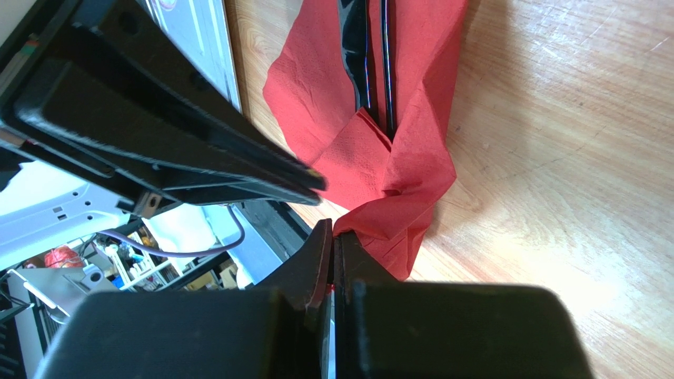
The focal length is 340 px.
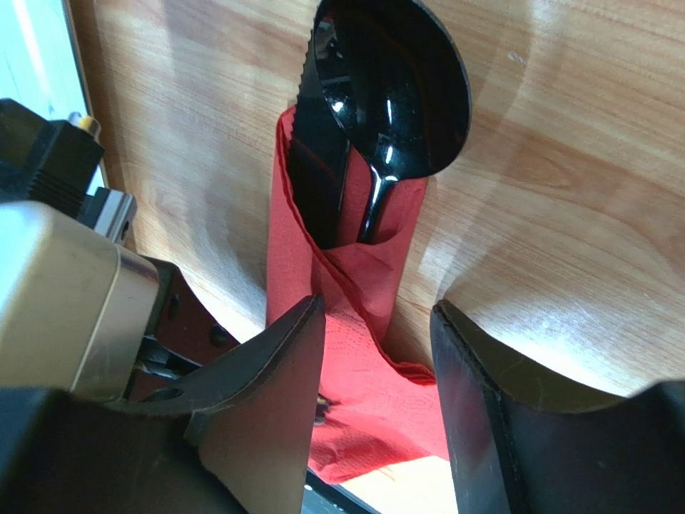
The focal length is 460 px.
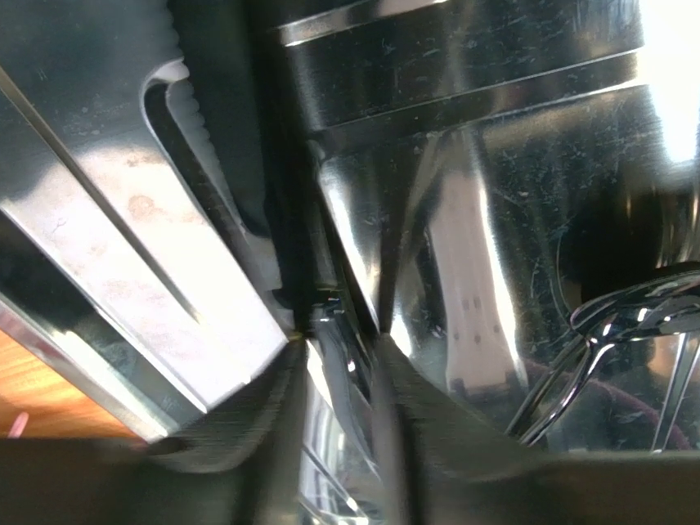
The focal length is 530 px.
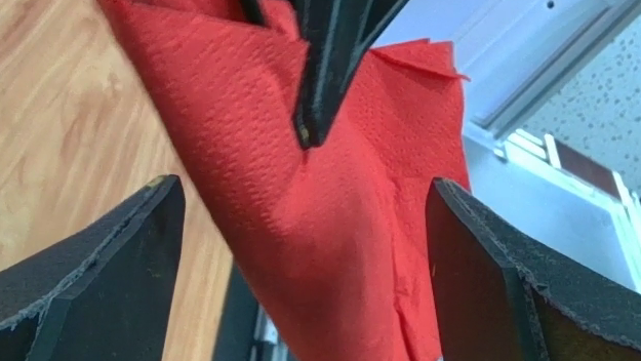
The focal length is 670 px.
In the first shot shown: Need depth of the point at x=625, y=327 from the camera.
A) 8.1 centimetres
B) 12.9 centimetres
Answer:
B) 12.9 centimetres
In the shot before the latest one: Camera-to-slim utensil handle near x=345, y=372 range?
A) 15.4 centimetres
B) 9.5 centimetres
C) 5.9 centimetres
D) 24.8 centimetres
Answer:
A) 15.4 centimetres
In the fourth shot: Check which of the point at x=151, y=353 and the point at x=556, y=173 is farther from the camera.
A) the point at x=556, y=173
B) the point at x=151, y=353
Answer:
A) the point at x=556, y=173
